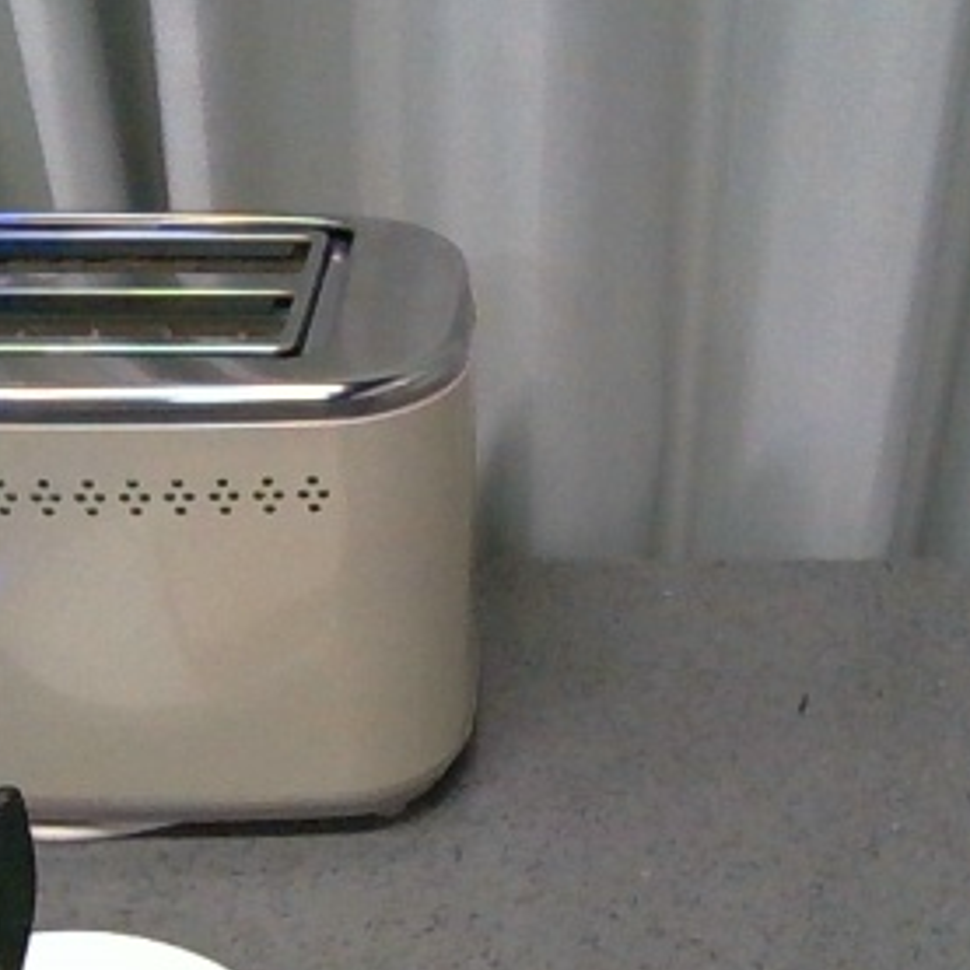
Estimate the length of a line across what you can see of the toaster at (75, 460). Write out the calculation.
Physical size: about 21.9 cm
Endpoints: (75, 215), (75, 821)
Size in pixels = 821 - 215 = 606 px
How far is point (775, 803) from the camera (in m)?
0.518
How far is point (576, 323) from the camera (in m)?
0.624
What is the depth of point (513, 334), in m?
0.630
